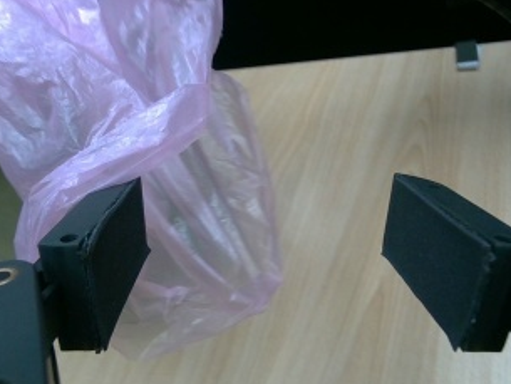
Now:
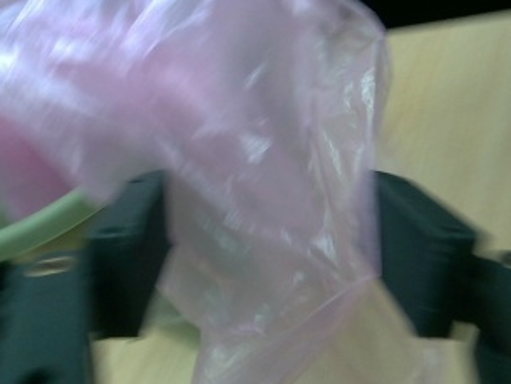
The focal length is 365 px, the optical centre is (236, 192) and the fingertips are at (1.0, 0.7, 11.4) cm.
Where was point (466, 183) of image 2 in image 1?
[346, 177]
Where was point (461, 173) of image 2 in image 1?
[343, 170]
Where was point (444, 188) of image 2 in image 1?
[330, 182]
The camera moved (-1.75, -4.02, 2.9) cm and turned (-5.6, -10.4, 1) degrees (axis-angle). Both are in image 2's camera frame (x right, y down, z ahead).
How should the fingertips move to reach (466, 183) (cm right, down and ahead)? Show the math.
Match in image 1: (346, 177)
Lens distortion: small
Corrected for the turn = (346, 177) rotated by (5.6, 10.4, -1) degrees = (424, 136)
Disparity in y = 136 - 183 = -47 px
Pixels from centre = 136 - 192 = -56 px
Depth = (focal length * move down - pixels from centre * move ahead) / disparity = (365 * (-4.02) - (-56) * 2.9) / (-47) = (-1467.3 - (-162.4)) / (-47) = -1304.9 / (-47) = 27.8 cm
Right of the camera: about 17.7 cm
Down from the camera: about -0.7 cm
Offset = (right, down, depth) - fingertips = (17.7, -0.7, 27.8) - (1.0, 0.7, 11.4) = (16.7, -1.4, 16.4) cm
Would closing now pinch that exact spot? no
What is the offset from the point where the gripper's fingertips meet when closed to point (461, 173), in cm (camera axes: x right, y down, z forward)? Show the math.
Match in image 1: (343, 170)
Lens distortion: small
Corrected for the turn = (343, 170) rotated by (5.6, 10.4, -1) degrees = (421, 128)
Disparity in y = 128 - 173 = -45 px
Pixels from centre = 128 - 192 = -64 px
Depth = (focal length * move down - pixels from centre * move ahead) / disparity = (365 * (-4.02) - (-64) * 2.9) / (-45) = (-1467.3 - (-185.6)) / (-45) = -1281.7 / (-45) = 28.5 cm
Right of the camera: about 17.8 cm
Down from the camera: about -1.5 cm
Offset = (right, down, depth) - fingertips = (17.8, -1.5, 28.5) - (1.0, 0.7, 11.4) = (16.8, -2.2, 17.1) cm
Would closing now pinch that exact spot? no
